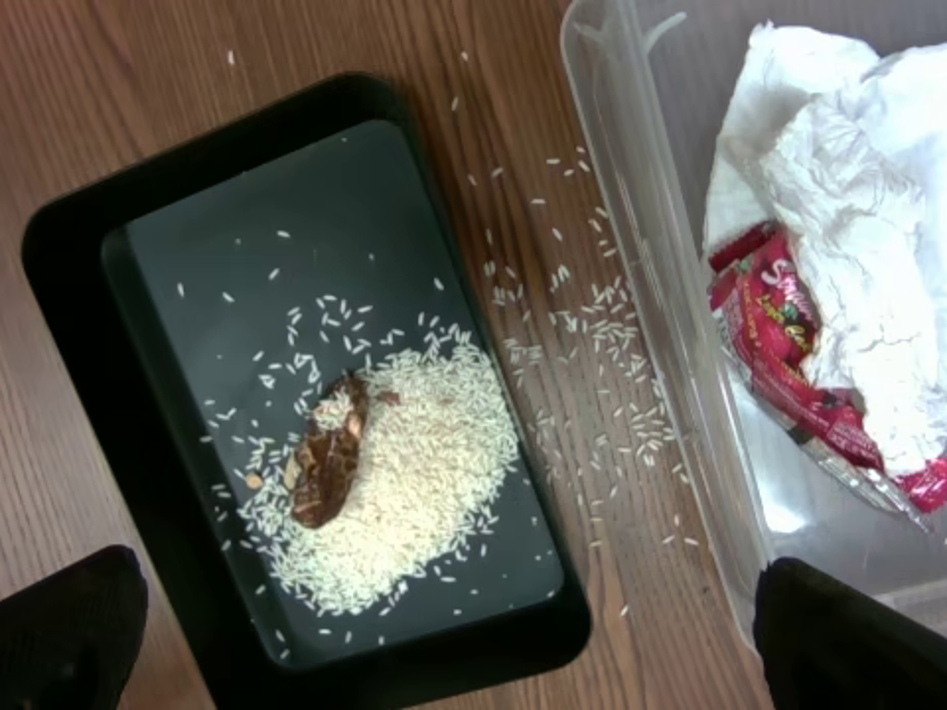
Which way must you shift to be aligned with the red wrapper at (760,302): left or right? right
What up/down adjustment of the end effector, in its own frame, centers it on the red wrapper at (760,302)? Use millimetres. 24 millimetres down
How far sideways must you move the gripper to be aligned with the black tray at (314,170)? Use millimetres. 66 millimetres to the left
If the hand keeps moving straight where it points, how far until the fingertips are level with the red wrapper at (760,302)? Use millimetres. 178 millimetres
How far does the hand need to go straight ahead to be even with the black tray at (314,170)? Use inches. 9.3 inches
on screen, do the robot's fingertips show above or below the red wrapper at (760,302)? below
